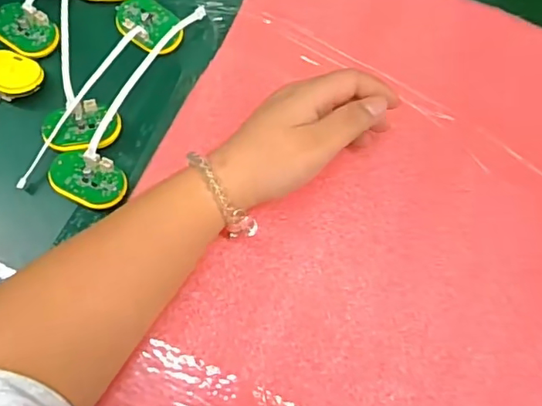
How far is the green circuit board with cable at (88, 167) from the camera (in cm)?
39.1
